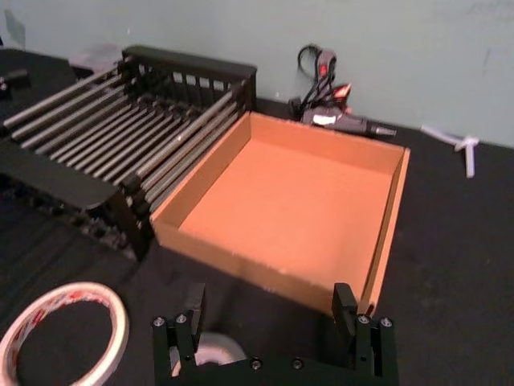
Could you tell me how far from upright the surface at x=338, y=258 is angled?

89 degrees

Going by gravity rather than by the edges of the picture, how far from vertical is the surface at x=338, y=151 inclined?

4 degrees

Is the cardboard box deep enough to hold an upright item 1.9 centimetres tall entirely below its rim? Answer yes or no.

Yes

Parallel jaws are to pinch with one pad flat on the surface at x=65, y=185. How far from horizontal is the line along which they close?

88 degrees

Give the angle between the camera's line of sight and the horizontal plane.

44 degrees

